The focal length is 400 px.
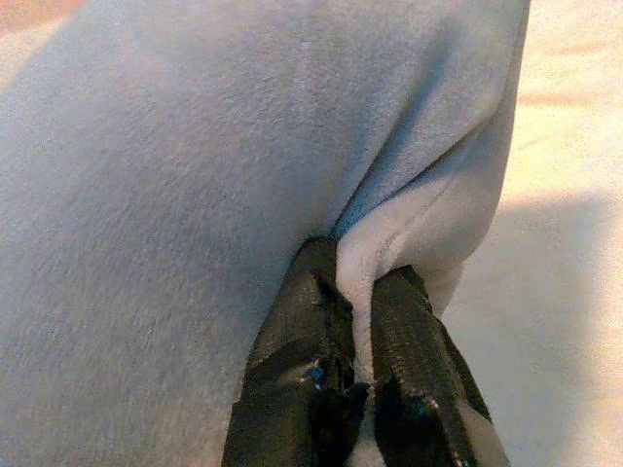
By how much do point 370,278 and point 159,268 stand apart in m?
0.040

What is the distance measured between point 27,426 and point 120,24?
0.083m

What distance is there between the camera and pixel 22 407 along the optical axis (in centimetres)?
6.3

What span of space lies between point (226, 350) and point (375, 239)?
3.8cm

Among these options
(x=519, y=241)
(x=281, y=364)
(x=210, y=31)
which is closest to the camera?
(x=281, y=364)

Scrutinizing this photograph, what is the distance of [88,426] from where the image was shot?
64 millimetres

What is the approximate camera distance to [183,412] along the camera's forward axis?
66 millimetres

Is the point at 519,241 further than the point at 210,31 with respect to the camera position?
Yes

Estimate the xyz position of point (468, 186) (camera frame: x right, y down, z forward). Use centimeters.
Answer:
(4.0, -1.1, 10.0)

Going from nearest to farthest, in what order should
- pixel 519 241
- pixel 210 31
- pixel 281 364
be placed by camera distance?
pixel 281 364 < pixel 210 31 < pixel 519 241

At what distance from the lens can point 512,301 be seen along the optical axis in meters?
0.278

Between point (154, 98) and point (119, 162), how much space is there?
0.015 metres

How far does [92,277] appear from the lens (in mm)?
68

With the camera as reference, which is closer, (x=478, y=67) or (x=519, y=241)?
(x=478, y=67)

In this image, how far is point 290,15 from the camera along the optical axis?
83 millimetres

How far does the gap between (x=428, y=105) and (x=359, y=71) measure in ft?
0.062

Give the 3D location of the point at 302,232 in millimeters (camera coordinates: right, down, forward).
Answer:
(-2, 0, 87)

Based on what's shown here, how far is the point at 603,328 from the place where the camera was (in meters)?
0.233

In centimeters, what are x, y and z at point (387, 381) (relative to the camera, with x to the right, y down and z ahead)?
(1.2, 2.4, 6.2)

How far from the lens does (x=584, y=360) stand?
0.225 meters

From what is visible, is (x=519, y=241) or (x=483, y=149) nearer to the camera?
(x=483, y=149)

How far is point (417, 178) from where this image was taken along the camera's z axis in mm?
95
